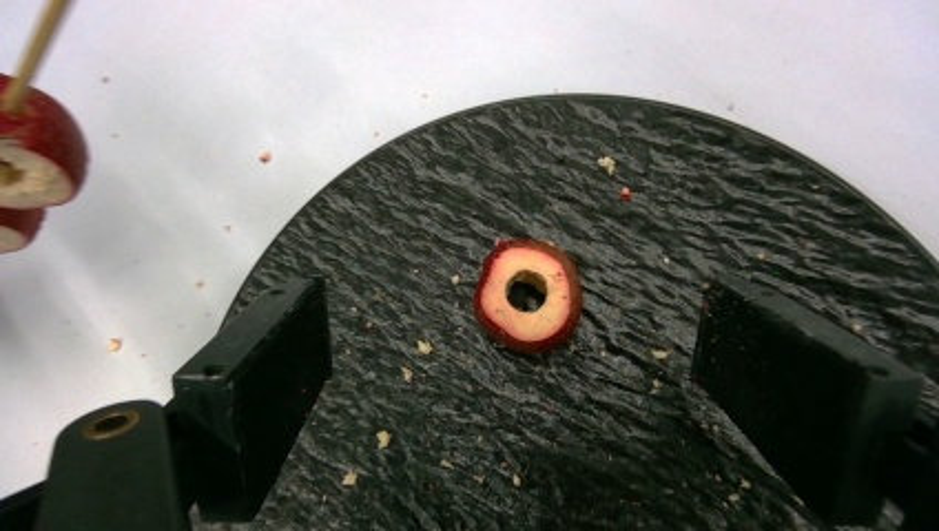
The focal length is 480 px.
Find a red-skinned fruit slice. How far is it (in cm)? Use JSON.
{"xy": [530, 297], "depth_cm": 12.7}
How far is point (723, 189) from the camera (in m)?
0.13
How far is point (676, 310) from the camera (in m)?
0.13
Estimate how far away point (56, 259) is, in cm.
20.3
